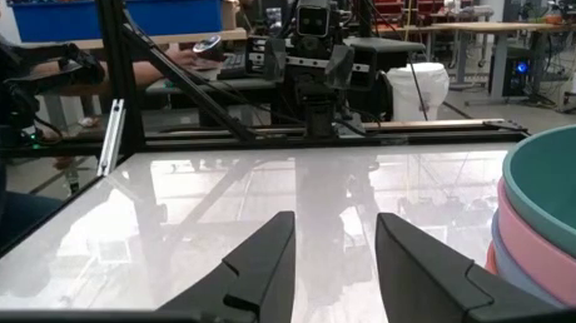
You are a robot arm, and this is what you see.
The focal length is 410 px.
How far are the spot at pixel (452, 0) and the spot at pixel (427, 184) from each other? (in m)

4.650

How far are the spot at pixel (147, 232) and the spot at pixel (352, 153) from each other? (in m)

0.392

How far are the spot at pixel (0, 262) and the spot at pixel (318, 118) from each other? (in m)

0.539

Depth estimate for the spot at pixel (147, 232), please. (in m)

0.518

